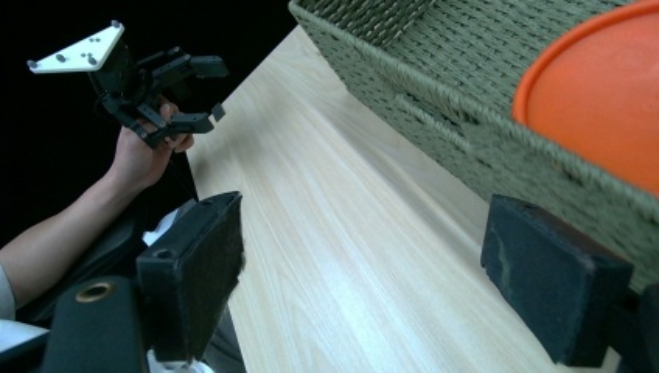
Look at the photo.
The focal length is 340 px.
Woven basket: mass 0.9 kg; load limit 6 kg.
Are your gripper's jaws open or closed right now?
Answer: Open
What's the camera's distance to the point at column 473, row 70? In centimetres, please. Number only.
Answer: 30.6
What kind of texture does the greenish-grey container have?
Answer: A woven, wicker-like texture
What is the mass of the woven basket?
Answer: 0.9 kg
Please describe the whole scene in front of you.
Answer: A greenish-grey woven basket with a round orange object in it sits on a pale wood-grain table, and my two dark gripper jaws are in the foreground. On the left, a person's hand holds another black gripper-like device with a white plate on top, against a dark background.
